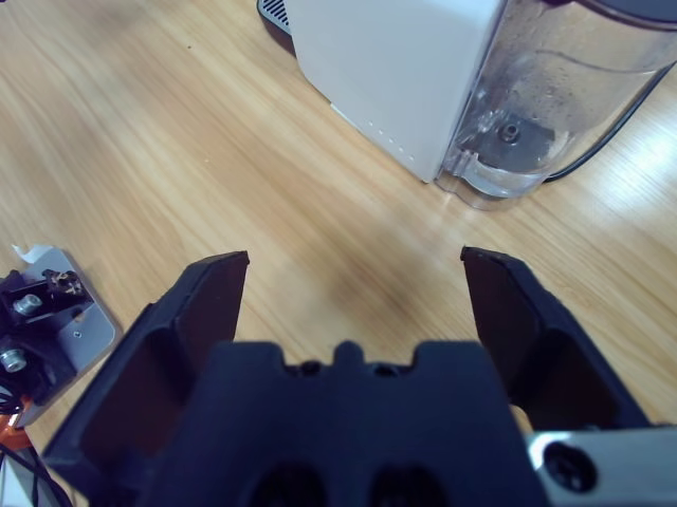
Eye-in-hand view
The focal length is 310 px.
Input: closest to cam between point column 641, row 361 and point column 78, row 64?
Output: point column 641, row 361
Input: Would you say point column 557, row 266 is behind point column 453, row 112, depth-wise, from the camera's view? (yes/no)
Output: yes
Input: Taking depth into account, what's the distance between point column 601, row 304 and point column 78, row 64 (mm)? No need to be exact.
Output: roughly 566 mm
